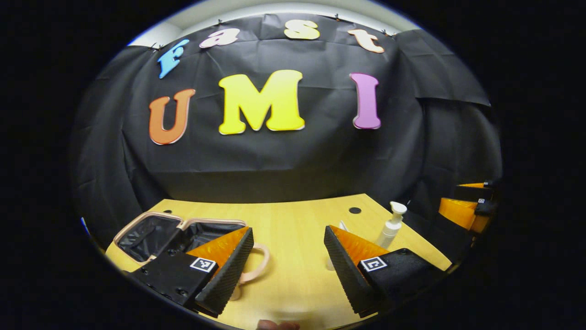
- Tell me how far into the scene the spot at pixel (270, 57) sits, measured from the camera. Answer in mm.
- Roughly 434 millimetres
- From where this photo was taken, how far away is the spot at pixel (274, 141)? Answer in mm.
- Roughly 527 millimetres
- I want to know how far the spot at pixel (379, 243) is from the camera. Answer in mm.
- Roughly 257 millimetres
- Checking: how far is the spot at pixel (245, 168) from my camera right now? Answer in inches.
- Roughly 21.3 inches
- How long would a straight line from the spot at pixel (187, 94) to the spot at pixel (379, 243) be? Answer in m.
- Roughly 0.898 metres
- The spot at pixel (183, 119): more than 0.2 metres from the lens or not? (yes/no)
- Yes
